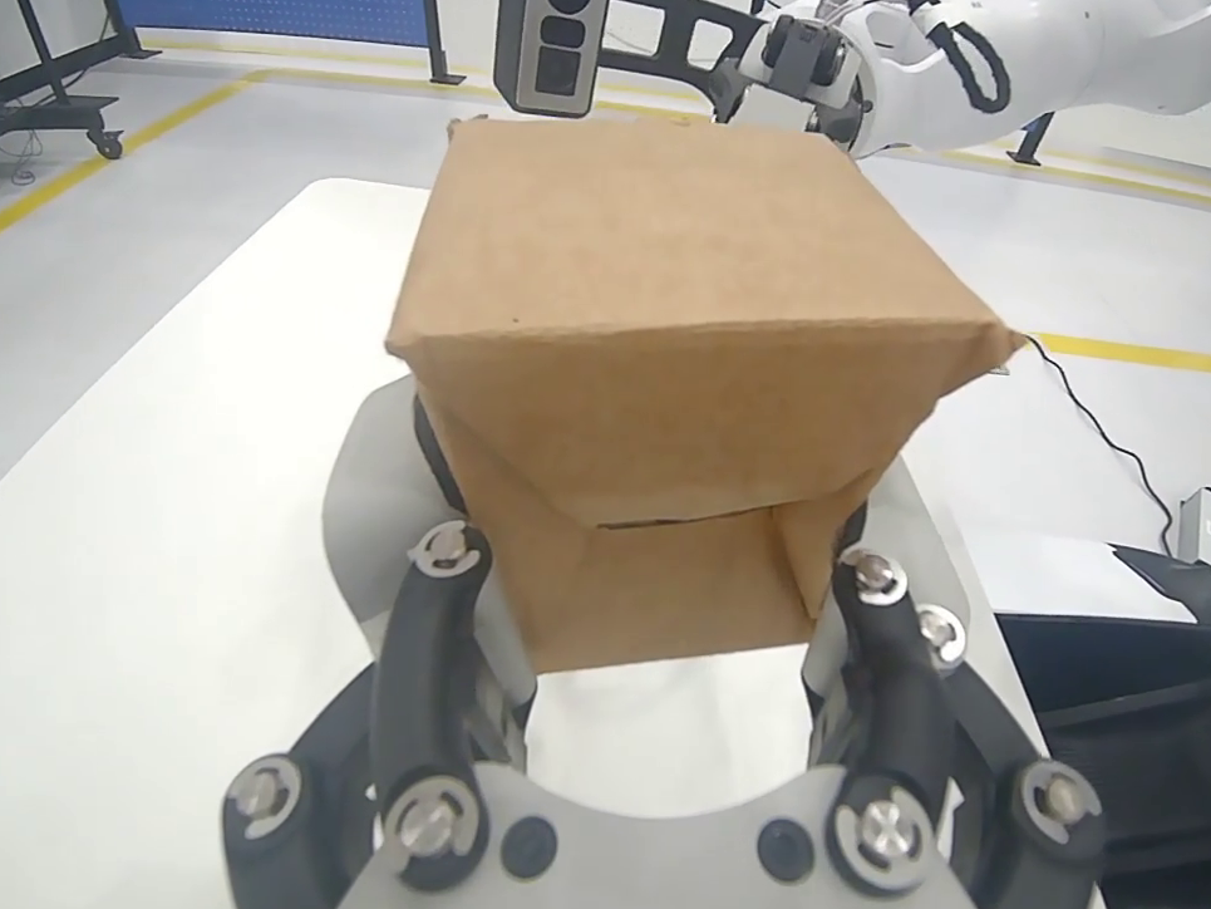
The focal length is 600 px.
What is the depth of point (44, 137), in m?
2.006
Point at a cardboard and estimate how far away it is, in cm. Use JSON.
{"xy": [674, 343], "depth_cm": 7.4}
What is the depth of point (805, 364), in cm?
7.9
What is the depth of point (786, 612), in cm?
12.1
